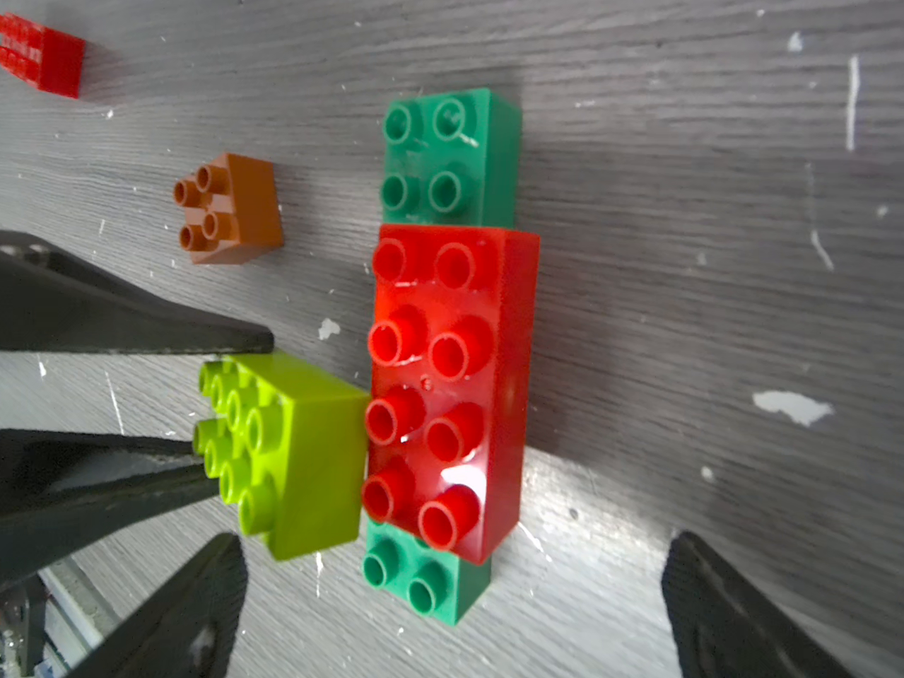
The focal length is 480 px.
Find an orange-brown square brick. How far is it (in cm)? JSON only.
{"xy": [232, 208], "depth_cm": 17.2}
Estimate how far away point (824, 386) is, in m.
0.10
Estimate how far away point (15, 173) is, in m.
0.35
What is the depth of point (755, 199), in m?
0.10
